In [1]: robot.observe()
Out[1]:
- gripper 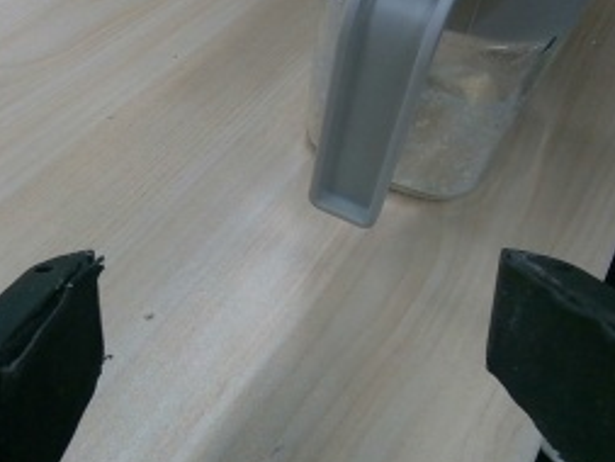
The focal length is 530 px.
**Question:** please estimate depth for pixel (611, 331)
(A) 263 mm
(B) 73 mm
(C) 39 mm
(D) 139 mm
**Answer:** B

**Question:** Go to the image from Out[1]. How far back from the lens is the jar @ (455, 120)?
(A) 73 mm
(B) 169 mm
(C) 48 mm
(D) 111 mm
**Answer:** B

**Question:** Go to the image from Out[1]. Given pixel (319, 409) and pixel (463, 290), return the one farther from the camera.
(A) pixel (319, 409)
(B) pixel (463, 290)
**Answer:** B

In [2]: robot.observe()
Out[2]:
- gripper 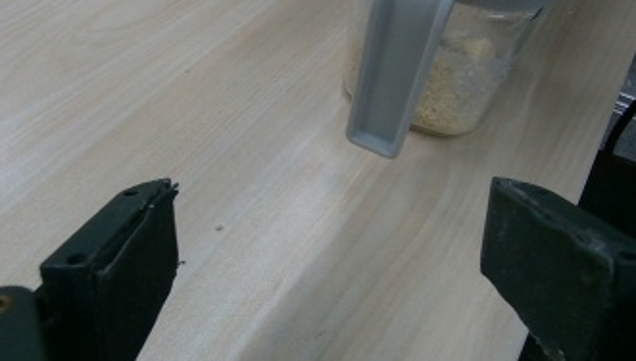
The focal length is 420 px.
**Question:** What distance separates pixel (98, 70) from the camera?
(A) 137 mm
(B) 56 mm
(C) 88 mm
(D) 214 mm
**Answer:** D

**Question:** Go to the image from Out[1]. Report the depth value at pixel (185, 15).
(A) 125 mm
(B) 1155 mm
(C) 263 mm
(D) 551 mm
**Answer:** C

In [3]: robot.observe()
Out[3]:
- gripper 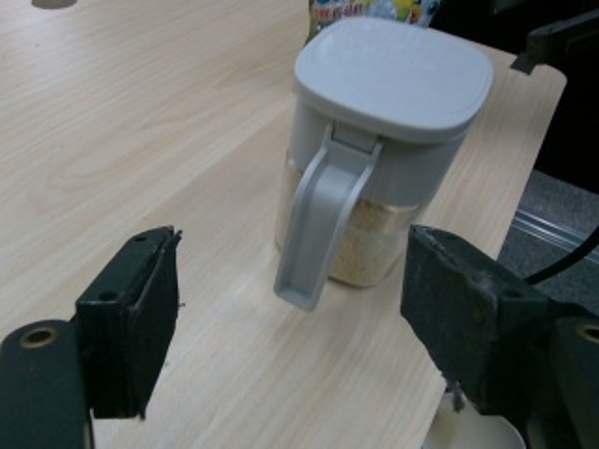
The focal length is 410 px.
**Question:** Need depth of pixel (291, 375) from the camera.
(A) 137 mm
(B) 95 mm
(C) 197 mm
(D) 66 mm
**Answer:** C

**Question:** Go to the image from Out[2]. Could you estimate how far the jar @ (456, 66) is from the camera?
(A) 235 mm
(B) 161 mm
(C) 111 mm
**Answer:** B

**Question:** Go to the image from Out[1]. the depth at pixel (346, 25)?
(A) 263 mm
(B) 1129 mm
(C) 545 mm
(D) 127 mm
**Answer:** D

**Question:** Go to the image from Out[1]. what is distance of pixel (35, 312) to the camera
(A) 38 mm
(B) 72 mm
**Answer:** B

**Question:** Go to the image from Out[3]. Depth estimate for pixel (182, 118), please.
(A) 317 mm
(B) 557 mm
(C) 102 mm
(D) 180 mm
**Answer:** A

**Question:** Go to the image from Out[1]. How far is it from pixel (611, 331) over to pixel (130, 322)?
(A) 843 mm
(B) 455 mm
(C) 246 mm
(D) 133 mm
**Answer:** D

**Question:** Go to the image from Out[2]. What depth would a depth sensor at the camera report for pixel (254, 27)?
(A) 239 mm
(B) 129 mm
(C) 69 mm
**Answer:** A

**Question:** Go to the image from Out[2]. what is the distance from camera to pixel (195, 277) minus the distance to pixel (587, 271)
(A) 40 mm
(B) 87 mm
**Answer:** B

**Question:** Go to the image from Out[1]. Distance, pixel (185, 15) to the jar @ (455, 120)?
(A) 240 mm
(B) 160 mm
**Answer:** B

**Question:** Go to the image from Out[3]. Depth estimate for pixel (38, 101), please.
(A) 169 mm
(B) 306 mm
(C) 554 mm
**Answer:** B

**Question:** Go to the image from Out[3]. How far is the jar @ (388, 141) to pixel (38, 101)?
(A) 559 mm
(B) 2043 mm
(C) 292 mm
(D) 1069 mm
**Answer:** C

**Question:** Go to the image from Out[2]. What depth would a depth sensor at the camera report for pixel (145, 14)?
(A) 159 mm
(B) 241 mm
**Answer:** B

